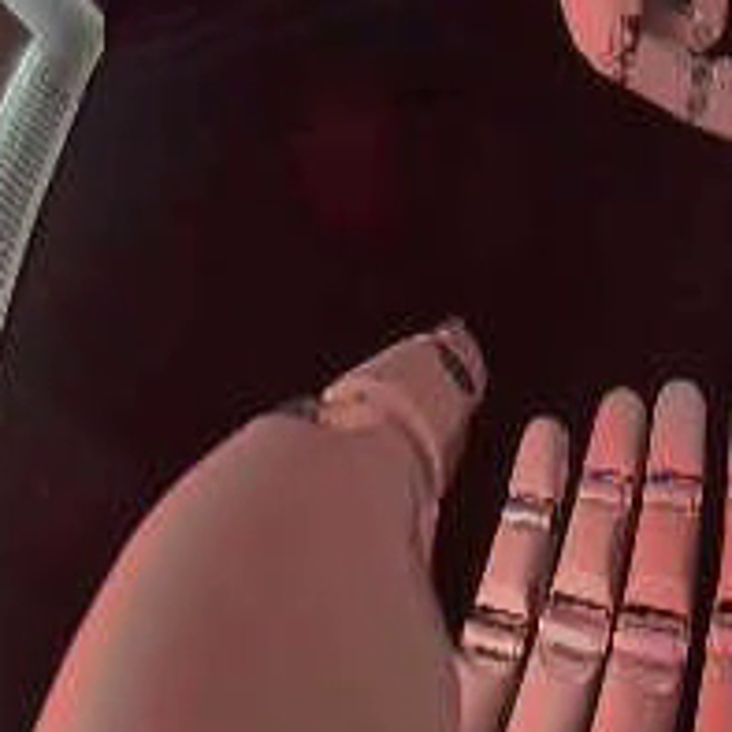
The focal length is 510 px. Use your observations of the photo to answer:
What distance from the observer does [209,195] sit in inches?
42.25

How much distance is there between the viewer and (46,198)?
1.471 meters

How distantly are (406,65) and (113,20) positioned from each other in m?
1.396

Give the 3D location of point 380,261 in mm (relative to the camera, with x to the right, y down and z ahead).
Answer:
(24, -138, 833)

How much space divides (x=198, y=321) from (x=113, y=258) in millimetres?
392

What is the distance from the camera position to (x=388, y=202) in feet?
2.840

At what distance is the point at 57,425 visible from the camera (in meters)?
1.076

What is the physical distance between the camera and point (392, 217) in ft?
2.798

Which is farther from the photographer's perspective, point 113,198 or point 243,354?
point 113,198

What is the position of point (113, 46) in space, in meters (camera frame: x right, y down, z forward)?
(-0.897, -0.962, 1.610)

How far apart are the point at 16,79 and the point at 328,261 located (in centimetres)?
141.1

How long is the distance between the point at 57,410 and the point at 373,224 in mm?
831

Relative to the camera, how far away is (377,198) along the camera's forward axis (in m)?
0.879

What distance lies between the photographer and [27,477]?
1.075m

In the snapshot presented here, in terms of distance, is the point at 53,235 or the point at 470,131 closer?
the point at 470,131

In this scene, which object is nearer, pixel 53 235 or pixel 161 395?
pixel 161 395

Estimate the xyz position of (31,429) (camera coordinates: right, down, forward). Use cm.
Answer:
(-85.5, 9.2, 112.3)

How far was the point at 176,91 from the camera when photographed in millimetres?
1285

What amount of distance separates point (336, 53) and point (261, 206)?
0.332 metres

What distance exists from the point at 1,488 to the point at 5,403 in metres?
0.211

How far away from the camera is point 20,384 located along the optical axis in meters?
1.209
